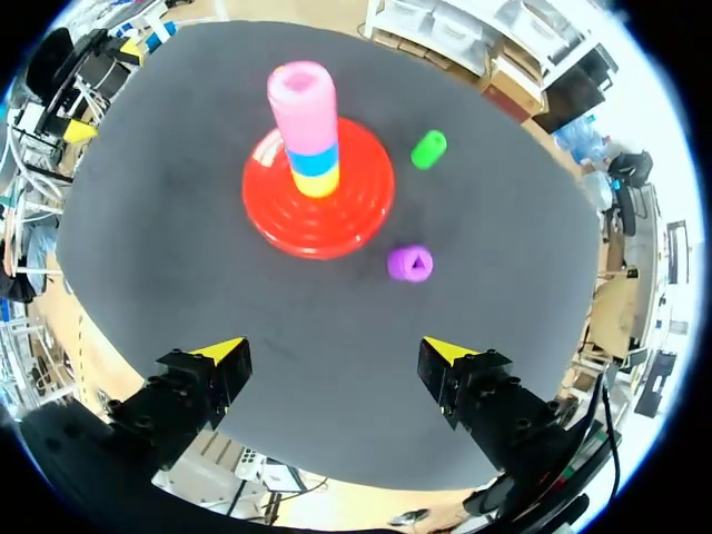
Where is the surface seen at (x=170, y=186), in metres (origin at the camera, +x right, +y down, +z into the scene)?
(-0.241, -0.103, 0.253)

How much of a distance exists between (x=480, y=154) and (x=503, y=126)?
98 millimetres

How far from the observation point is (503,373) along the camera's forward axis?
0.199ft

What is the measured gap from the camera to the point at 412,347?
0.262m

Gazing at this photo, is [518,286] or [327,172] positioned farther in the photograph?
[518,286]

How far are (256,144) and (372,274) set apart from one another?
0.218 metres

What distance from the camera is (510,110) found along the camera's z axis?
83.9cm

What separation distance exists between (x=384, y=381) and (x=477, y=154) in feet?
1.097

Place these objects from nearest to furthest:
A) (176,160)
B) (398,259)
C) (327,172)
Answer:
(327,172) → (398,259) → (176,160)

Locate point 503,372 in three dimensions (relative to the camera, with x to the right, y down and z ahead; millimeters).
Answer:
(55, 39, 61)

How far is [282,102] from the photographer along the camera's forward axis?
4.22 inches

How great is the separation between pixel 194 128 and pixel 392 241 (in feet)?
1.071

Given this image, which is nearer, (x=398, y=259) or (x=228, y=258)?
(x=398, y=259)

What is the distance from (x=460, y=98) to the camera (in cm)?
27.4

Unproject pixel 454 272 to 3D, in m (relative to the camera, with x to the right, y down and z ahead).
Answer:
(0.137, 0.015, 0.267)

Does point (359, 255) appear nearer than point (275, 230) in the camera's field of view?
No

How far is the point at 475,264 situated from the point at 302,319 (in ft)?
0.741

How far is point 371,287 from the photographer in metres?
0.262

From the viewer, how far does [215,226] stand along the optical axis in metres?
0.256

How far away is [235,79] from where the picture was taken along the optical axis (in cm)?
26.0

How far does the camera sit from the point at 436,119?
0.893 ft

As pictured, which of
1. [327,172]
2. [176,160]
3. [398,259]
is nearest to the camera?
[327,172]

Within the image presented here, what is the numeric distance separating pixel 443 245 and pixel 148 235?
0.400m
